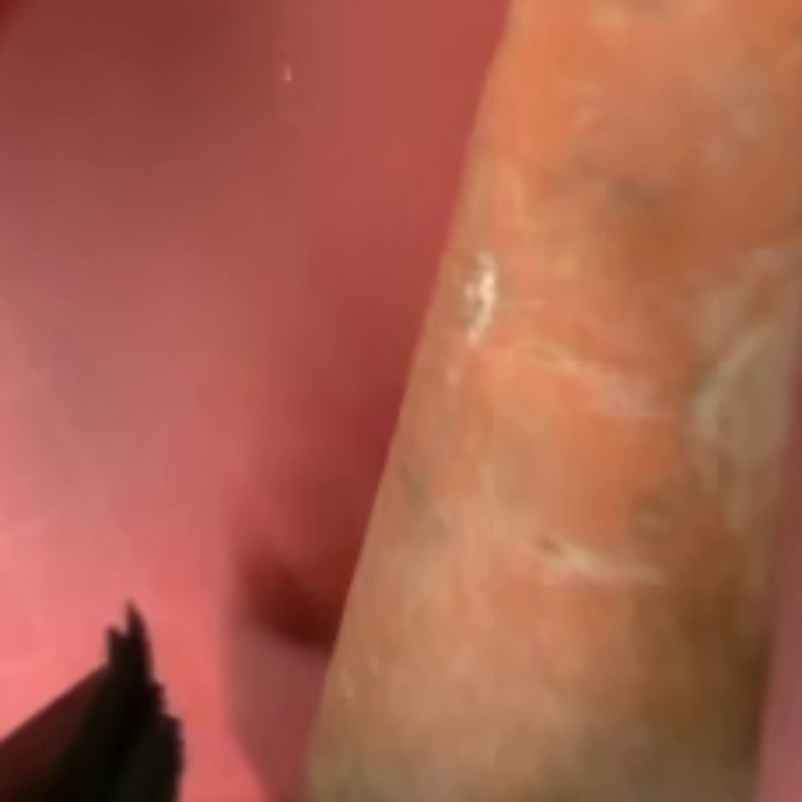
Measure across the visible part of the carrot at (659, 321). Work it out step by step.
True size ~ 2.4 cm
Edges: (443, 280), (797, 348)
Apparent size = sqrt((797 - 443)**2 + (348 - 280)**2) = 360 px
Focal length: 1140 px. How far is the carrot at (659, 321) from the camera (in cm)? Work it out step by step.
Depth = focal length * true size / apparent size = 1140 * 2.4 / 360 = 7.6 cm
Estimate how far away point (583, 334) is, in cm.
7.2
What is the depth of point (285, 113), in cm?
9.9
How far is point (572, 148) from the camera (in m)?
0.071
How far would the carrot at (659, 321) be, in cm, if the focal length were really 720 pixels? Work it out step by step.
Depth = focal length * true size / apparent size = 720 * 2.4 / 360 = 4.8 cm
